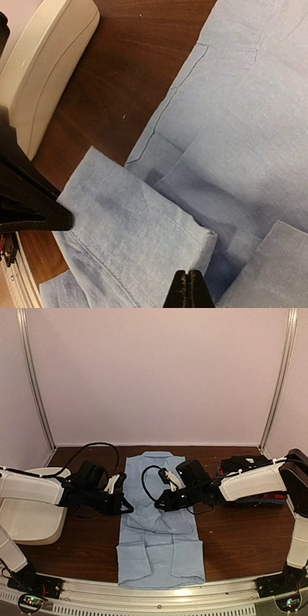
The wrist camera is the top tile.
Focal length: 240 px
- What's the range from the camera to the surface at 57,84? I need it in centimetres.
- 34.7 centimetres
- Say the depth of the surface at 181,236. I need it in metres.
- 0.116 metres
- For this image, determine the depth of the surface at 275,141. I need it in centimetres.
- 12.7 centimetres
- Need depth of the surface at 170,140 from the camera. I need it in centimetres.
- 18.5 centimetres
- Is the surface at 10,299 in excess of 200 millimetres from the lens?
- Yes
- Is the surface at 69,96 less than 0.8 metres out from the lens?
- Yes
